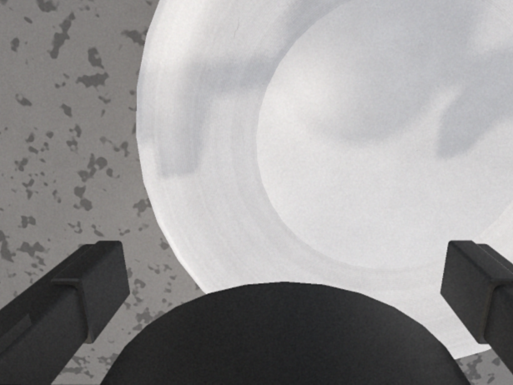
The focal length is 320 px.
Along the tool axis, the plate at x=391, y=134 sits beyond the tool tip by 7.0 cm.
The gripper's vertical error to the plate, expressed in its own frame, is 3.5 cm up.
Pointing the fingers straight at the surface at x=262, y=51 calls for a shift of 1.1 cm to the left and 7.5 cm up.
